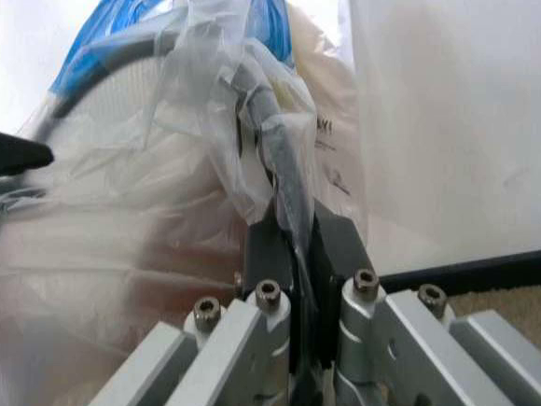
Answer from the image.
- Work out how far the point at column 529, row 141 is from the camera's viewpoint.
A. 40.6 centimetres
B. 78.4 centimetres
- A
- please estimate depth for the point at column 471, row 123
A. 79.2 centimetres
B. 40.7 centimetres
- B
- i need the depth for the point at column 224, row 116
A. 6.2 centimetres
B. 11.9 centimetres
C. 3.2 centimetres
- B
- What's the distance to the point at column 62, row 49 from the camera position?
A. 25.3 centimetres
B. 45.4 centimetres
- B
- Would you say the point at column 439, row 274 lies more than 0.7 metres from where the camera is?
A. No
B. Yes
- A
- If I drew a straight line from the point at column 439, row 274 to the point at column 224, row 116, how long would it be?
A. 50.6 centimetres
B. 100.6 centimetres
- A
